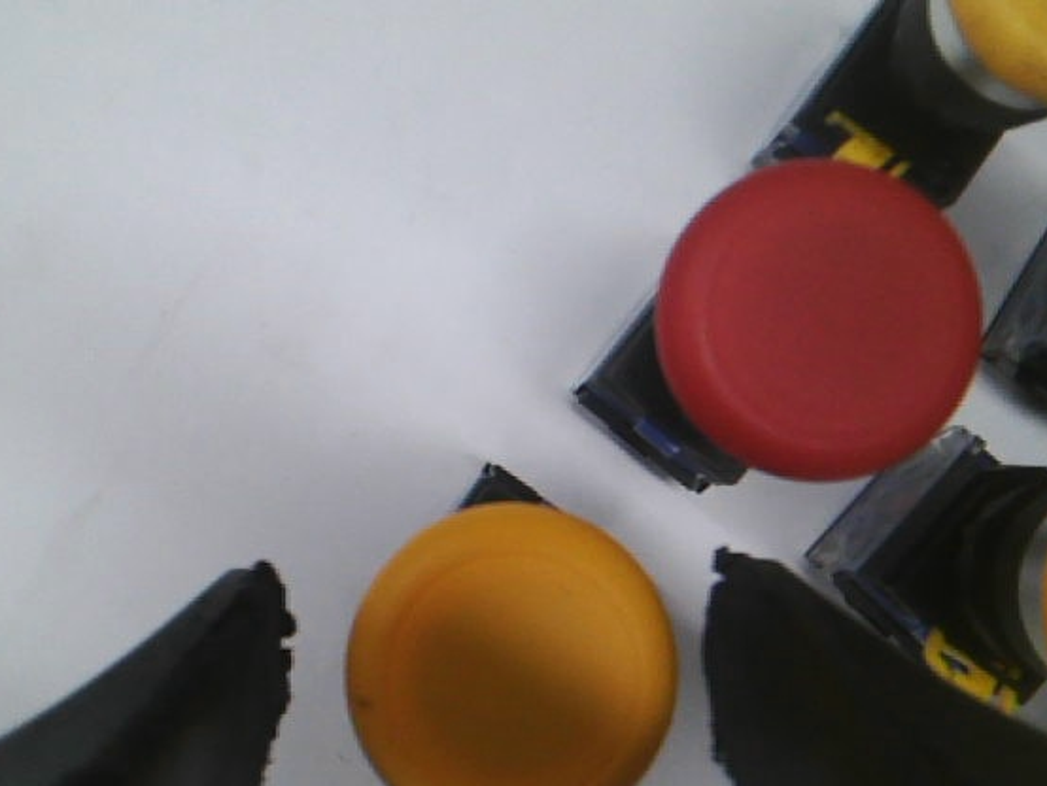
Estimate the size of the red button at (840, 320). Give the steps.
Actual size ≈ 3.8 cm
Endpoints: (656, 320), (979, 320)
Size in pixels = 979 − 656 = 323 px
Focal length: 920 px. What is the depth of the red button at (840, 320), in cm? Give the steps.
Depth = focal length × actual size / size in pixels = 920 × 3.8 / 323 = 10.8 cm
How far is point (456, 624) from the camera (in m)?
0.105
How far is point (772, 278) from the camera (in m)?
0.109
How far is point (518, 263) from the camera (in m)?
0.184
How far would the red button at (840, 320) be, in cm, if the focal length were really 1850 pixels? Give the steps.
Depth = focal length × actual size / size in pixels = 1850 × 3.8 / 323 = 21.8 cm
